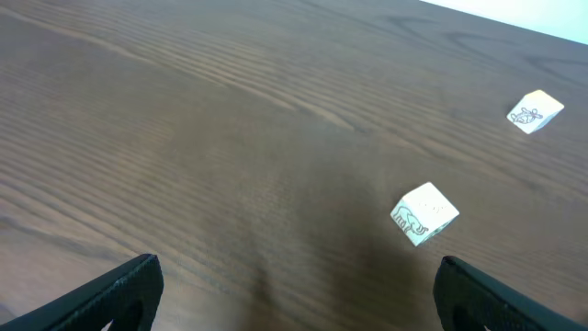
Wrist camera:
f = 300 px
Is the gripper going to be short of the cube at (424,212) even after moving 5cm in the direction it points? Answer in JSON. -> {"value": true}
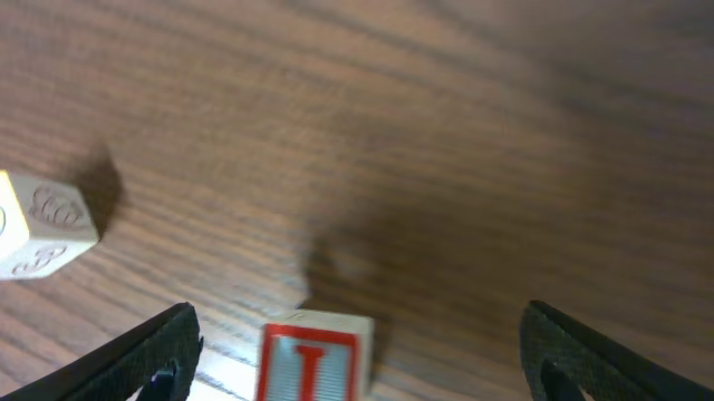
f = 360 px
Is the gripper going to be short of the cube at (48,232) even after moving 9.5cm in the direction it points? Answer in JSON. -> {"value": false}
